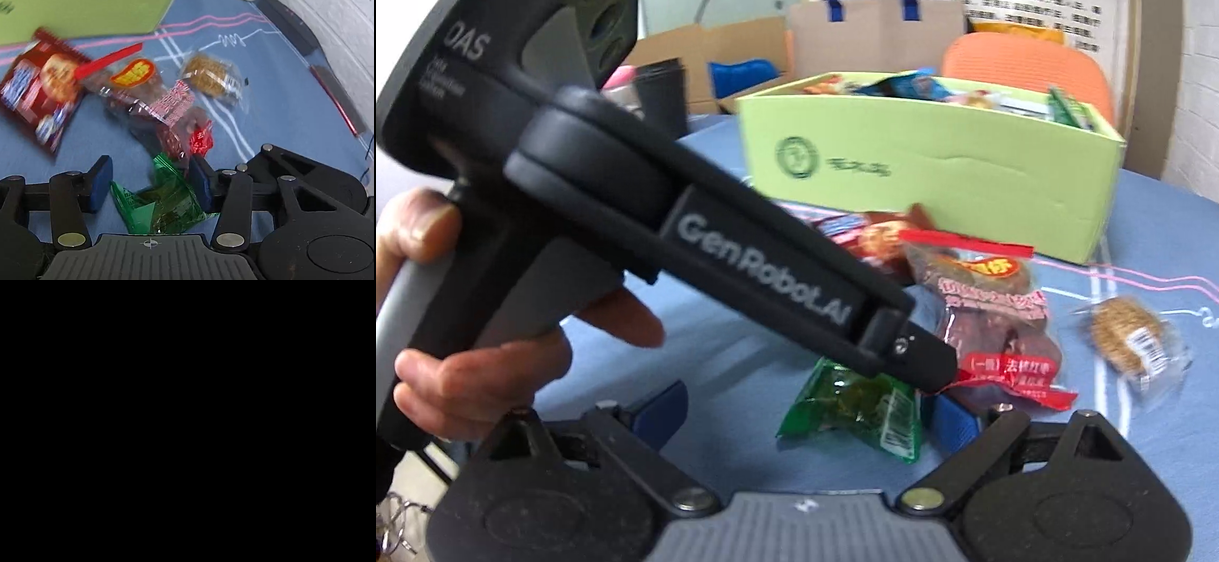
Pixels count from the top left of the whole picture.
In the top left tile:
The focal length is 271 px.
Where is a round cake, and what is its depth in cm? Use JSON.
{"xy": [211, 78], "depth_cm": 24.1}
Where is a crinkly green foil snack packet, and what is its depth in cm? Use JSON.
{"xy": [163, 202], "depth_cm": 13.9}
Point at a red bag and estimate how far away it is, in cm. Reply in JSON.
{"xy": [40, 92], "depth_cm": 15.4}
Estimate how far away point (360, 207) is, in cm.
11.0
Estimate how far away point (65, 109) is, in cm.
16.0
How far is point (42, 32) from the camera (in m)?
0.19
